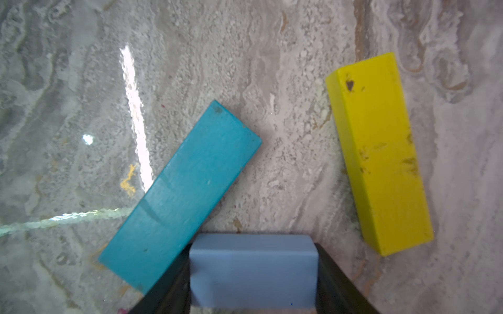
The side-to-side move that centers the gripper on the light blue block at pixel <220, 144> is 15 millimeters to the left.
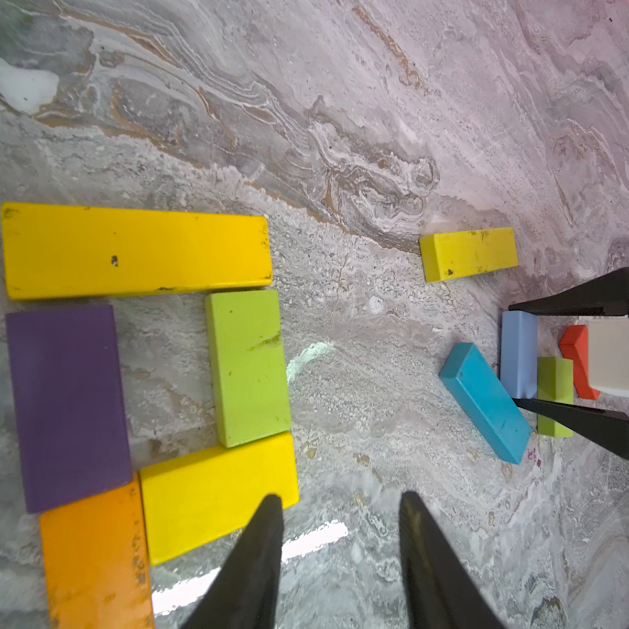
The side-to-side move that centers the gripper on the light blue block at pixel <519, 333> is 131 millimeters to the right.
